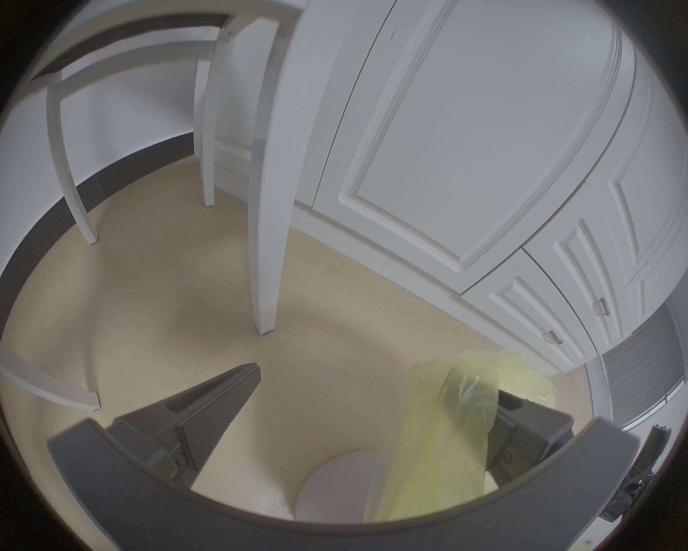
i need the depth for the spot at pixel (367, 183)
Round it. 12in
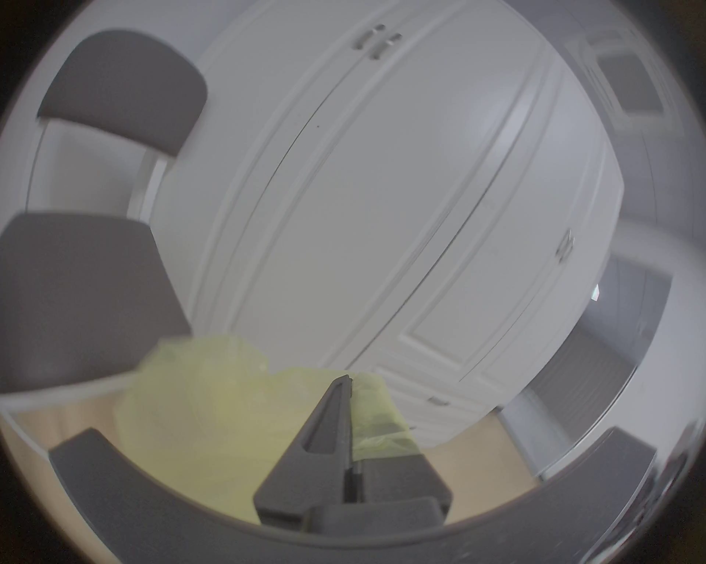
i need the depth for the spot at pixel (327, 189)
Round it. 14in
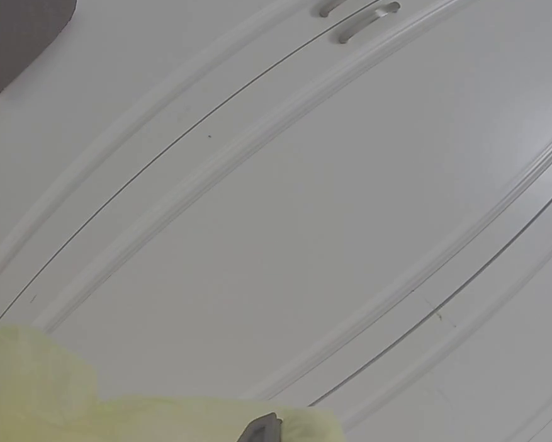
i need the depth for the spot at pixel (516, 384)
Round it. 17in
